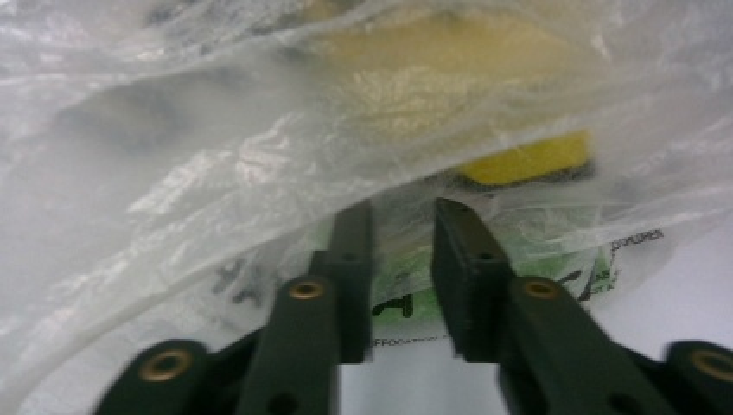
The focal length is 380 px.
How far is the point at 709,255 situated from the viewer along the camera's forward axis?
16.4cm

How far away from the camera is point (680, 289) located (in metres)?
0.152

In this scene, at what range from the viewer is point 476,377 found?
131 millimetres

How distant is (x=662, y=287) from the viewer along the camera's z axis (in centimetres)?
15.0

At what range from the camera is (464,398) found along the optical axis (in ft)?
0.419

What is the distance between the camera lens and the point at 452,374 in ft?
0.422

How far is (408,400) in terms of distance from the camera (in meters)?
0.126
